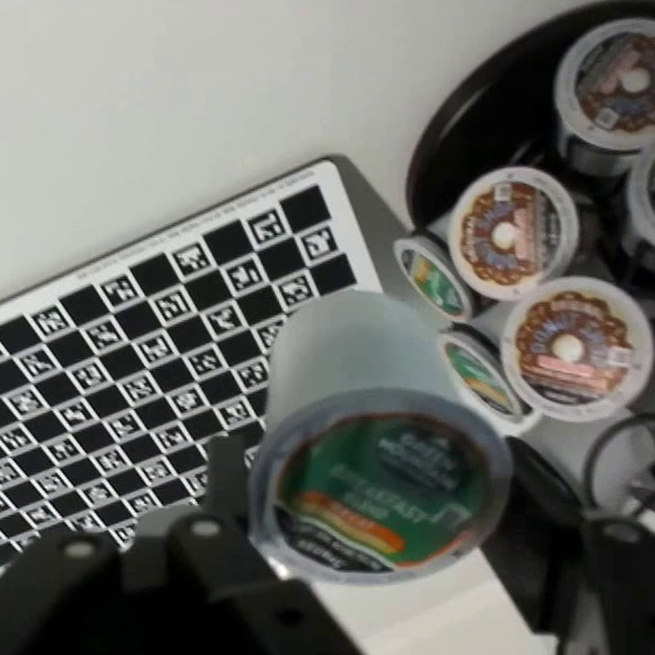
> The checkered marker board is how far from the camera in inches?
17.6 in, roughly.
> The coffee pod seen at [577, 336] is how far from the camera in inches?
10.9 in, roughly.
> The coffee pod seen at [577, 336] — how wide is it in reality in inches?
Somewhere near 1.9 in.
